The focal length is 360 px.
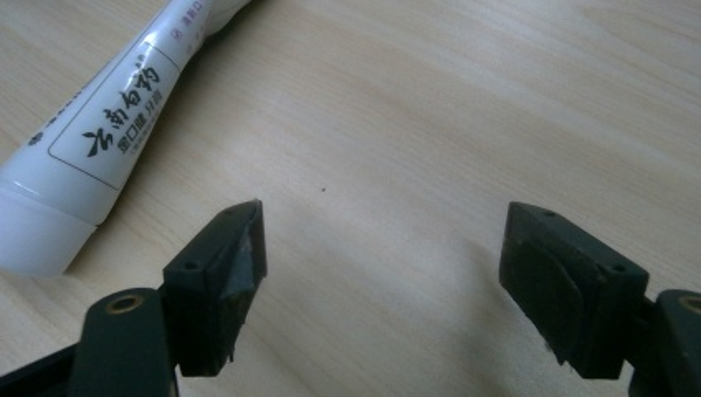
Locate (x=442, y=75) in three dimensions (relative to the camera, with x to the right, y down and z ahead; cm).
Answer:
(3.9, -5.2, 14.8)

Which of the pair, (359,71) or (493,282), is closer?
(493,282)

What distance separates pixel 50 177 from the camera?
0.335 feet

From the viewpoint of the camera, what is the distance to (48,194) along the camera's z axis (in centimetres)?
10.2

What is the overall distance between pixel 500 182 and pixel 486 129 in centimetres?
2.2

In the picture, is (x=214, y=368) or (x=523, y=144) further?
(x=523, y=144)

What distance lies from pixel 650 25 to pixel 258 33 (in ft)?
0.55

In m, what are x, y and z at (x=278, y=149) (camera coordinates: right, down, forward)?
(-0.027, -0.019, 0.138)

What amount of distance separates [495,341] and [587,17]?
0.473 feet

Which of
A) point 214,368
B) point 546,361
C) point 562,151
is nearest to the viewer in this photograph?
point 214,368

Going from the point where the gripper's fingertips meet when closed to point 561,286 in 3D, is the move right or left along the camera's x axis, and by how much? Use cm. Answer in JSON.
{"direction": "right", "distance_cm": 3.4}

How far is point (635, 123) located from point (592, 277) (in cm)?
10.6

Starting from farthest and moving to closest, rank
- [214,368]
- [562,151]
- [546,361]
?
[562,151] → [546,361] → [214,368]

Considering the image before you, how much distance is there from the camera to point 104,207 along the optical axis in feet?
0.38

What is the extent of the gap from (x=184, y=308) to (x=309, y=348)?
2.24 inches

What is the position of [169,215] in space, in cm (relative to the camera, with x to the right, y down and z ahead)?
(-6.5, 0.6, 12.9)

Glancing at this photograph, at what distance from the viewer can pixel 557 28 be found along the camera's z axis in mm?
155

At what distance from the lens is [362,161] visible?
0.443ft

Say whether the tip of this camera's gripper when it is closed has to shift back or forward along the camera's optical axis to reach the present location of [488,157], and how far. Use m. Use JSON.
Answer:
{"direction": "forward", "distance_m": 0.021}

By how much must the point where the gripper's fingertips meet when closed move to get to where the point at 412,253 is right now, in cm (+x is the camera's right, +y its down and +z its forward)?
(1.2, 1.0, 0.9)

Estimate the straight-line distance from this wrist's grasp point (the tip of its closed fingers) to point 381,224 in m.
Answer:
0.01

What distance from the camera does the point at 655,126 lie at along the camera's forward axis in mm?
134

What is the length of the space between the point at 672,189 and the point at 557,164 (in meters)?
0.04

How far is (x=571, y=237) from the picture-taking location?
0.237 feet

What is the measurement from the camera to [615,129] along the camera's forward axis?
0.443 ft

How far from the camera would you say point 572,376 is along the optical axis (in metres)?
0.11

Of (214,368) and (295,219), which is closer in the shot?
(214,368)
